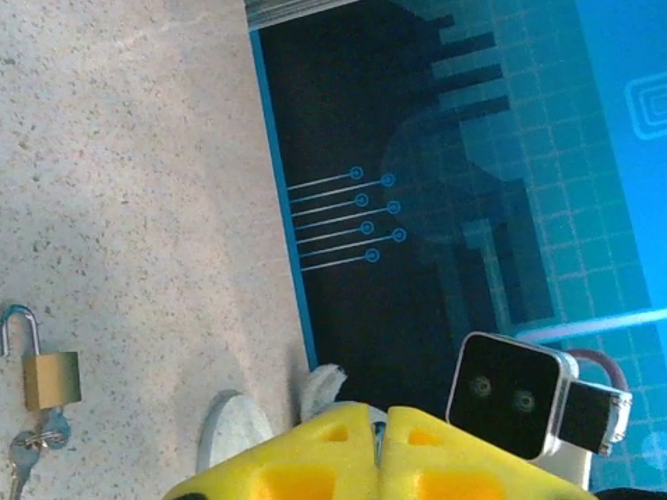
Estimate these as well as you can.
- Where along the depth axis is the brass padlock at (50,379), counting from the camera? Tell me briefly.
- About 25.7 centimeters from the camera.
- Where along the depth axis is pixel (9,239), counting from the camera? Tell me briefly.
- About 26.2 centimeters from the camera.
- Where along the depth axis is pixel (237,274), counting from the camera? Tell me briefly.
- About 50.6 centimeters from the camera.
- Where along the depth axis is pixel (547,275), counting from the camera? Tell me briefly.
- About 65.0 centimeters from the camera.
- Where along the depth axis is pixel (194,395), counting from the camera? Tell me briefly.
- About 39.0 centimeters from the camera.
